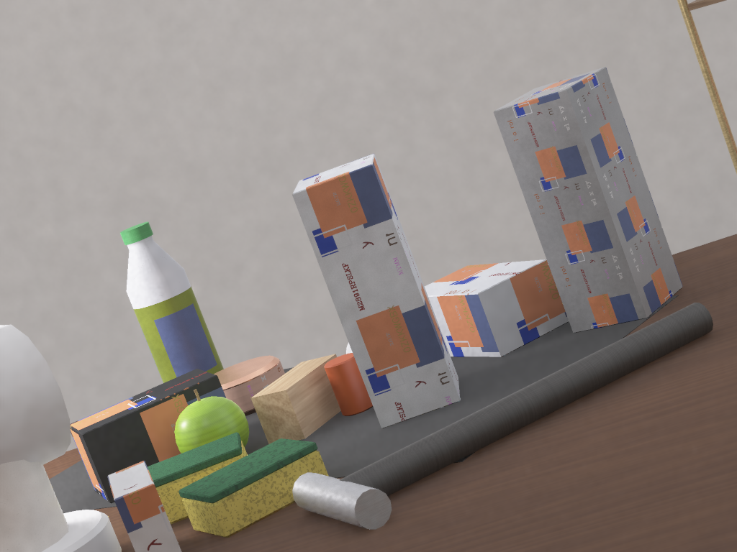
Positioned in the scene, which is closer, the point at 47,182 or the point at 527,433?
the point at 527,433

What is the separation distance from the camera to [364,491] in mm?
1210

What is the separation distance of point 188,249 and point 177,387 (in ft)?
10.364

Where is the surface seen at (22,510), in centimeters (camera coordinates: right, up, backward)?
(-24.9, -16.9, -132.8)

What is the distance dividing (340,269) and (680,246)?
334.2cm

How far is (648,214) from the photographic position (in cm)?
153.3

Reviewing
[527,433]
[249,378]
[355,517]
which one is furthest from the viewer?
[249,378]

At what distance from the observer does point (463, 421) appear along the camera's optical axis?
1296mm

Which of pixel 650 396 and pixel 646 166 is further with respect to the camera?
pixel 646 166

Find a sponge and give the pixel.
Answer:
(250, 487)

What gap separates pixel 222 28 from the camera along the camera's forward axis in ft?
15.174

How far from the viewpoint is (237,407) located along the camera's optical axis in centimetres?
153.7

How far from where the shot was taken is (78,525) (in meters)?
1.373

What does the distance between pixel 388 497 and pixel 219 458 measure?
0.232m

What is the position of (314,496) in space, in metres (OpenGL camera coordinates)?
(-0.037, -0.152, -1.269)

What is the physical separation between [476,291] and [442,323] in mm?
70

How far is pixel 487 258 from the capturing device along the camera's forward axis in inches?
185.26

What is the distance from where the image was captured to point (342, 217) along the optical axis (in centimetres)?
143.4

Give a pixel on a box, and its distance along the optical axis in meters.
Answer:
(496, 307), 1.550 meters
